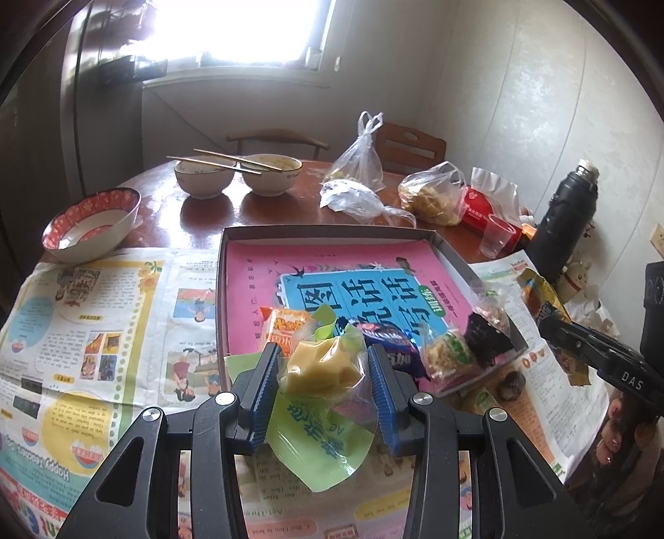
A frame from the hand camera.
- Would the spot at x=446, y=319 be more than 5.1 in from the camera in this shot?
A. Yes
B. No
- A
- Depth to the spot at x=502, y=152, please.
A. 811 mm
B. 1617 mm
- A
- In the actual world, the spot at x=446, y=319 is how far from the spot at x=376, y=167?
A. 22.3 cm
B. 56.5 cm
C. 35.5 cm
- C
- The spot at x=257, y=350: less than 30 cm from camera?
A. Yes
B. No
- A
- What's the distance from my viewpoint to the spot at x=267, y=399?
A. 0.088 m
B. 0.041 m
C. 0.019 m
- A
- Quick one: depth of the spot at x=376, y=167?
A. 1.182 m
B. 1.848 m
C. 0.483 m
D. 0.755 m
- C
